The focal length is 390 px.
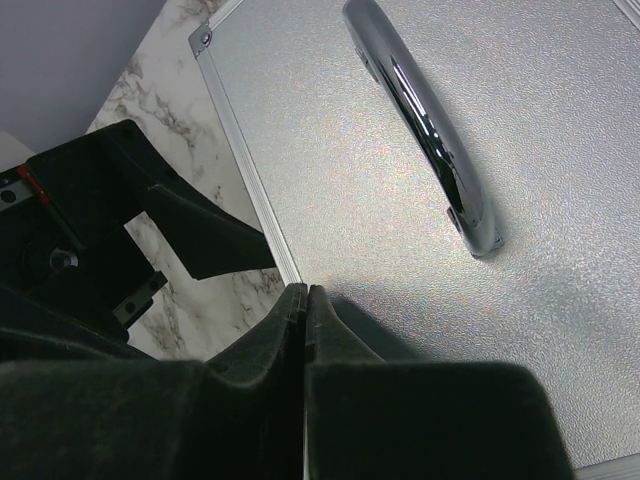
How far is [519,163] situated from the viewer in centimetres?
12.8

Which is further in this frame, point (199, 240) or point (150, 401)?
point (199, 240)

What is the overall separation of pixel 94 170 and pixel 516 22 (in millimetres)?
208

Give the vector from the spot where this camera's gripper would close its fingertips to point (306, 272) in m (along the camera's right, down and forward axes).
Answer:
(-0.001, -0.007, 0.014)

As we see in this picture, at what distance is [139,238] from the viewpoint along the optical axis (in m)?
0.458

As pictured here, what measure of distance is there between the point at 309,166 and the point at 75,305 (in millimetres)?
134

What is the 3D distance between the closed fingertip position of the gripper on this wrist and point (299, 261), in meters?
0.021

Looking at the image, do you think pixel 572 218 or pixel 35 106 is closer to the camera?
pixel 572 218

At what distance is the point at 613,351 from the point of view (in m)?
0.111

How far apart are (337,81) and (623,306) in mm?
130

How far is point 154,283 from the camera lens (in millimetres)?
239

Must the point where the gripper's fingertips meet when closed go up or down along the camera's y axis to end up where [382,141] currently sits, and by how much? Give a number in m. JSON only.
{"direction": "up", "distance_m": 0.059}

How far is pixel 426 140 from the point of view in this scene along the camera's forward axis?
0.101 m

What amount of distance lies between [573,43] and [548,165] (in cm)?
4.0

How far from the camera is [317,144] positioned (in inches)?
6.62

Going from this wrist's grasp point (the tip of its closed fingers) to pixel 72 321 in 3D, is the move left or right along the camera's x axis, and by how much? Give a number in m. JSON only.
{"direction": "left", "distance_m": 0.088}

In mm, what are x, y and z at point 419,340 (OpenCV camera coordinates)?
(34, 35, 138)

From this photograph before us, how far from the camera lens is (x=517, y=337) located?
12.4cm

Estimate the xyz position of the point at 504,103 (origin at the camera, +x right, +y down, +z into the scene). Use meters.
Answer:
(0.062, -0.047, 0.132)

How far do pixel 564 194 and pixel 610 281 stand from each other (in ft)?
0.095

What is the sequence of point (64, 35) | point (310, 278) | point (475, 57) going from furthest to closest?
1. point (64, 35)
2. point (310, 278)
3. point (475, 57)

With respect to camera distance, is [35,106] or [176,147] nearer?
[176,147]

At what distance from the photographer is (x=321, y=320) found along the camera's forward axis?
0.102 metres

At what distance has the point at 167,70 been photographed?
463 mm

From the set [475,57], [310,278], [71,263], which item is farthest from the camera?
[71,263]

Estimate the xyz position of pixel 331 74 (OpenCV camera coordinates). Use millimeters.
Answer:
(4, -72, 167)

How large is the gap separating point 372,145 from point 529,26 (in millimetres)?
66
